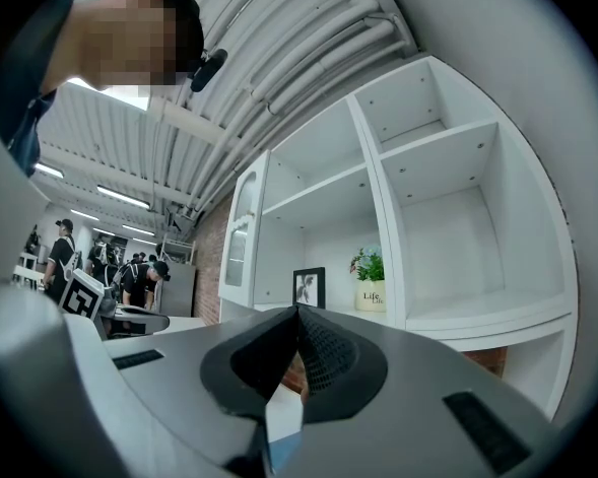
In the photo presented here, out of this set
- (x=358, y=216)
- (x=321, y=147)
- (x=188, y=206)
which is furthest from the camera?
(x=188, y=206)

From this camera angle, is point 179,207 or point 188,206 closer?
point 188,206

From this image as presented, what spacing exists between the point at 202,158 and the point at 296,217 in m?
2.132

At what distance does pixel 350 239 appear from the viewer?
0.539 meters

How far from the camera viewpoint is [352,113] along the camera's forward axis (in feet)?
1.142

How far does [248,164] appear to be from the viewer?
153.8 centimetres

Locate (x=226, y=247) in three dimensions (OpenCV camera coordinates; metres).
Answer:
(-0.338, 0.039, 0.683)

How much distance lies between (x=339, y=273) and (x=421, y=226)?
12.33 inches

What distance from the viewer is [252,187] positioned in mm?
655

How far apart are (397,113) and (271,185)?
0.548 meters

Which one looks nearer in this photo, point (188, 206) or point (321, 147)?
point (321, 147)

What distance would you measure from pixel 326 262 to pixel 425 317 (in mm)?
424

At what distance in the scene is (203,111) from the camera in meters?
1.187

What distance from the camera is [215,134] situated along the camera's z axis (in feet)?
4.319

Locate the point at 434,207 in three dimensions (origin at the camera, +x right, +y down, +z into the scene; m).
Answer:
(0.400, -0.091, 0.362)

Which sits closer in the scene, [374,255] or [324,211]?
[374,255]

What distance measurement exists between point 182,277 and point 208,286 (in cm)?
78.1

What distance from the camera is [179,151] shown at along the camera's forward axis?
164.9cm

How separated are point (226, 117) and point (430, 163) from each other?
73.32 inches

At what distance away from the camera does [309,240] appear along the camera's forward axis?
67.7 centimetres

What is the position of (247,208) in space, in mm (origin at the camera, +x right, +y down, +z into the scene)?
(-221, -129, 630)

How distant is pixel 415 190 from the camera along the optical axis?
342 millimetres

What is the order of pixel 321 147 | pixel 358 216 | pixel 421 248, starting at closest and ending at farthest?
pixel 421 248 → pixel 358 216 → pixel 321 147
